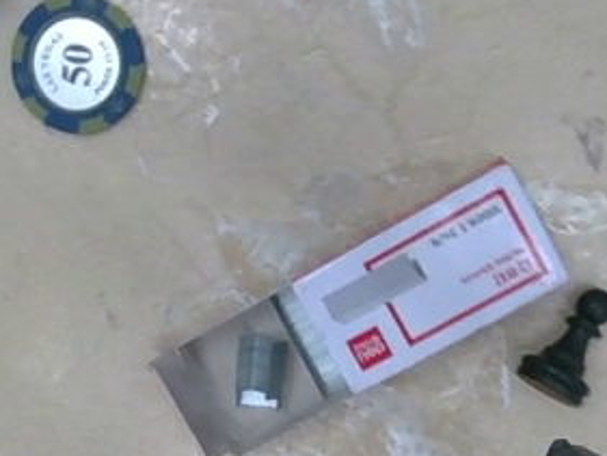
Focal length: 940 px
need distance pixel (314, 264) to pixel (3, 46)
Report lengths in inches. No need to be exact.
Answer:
4in
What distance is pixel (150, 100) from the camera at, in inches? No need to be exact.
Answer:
11in
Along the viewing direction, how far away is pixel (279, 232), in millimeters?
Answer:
279mm
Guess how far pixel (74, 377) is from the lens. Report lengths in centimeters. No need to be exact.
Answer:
29cm
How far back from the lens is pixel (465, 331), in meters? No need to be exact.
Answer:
0.26m
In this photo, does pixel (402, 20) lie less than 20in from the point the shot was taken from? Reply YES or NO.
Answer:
YES
